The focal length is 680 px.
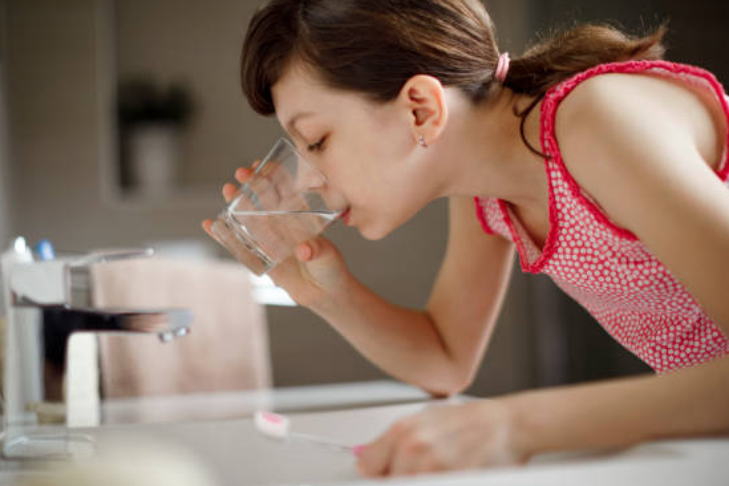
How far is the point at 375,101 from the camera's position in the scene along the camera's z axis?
0.78 metres

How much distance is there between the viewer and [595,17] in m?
1.80

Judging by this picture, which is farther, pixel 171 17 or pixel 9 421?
pixel 171 17

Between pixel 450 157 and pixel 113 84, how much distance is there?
1.88 meters

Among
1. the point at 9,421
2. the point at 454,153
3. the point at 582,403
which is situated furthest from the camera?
the point at 454,153

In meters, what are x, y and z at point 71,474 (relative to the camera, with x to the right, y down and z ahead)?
(-0.16, 0.12, 0.36)

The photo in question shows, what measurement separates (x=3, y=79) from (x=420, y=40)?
1.88 m

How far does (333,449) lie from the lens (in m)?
0.57

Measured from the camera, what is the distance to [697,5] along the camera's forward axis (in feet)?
5.39

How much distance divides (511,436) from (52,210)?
7.54ft

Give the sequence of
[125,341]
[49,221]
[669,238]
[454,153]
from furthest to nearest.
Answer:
[49,221] → [125,341] → [454,153] → [669,238]

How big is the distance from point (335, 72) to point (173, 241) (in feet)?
5.83

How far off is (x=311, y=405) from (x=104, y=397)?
1.56 ft

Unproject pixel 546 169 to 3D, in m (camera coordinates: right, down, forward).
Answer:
(0.21, -0.08, 0.78)

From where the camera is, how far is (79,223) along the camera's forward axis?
2.38 metres

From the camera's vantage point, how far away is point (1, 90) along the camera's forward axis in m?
2.04

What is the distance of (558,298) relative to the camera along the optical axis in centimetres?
246

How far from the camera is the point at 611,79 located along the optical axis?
670mm

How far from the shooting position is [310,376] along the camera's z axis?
2.42 m

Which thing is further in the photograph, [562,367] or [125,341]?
[562,367]

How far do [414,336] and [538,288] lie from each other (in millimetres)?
1603

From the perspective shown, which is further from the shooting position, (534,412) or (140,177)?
(140,177)

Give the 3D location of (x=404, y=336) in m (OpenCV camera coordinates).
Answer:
(0.06, 0.14, 1.01)
